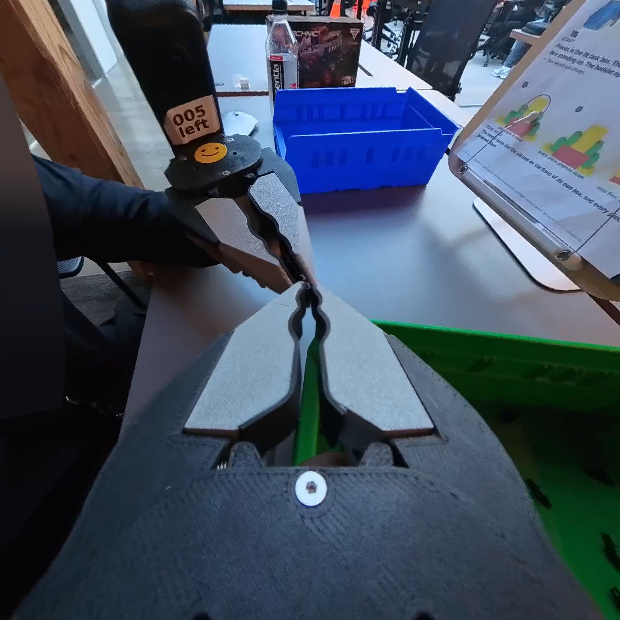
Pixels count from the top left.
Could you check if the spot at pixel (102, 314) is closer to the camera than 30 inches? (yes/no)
no
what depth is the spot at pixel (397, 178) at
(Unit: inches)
19.0
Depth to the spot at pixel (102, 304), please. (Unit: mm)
1267
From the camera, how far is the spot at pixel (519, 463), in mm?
236
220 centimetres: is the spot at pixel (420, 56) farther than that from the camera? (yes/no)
no
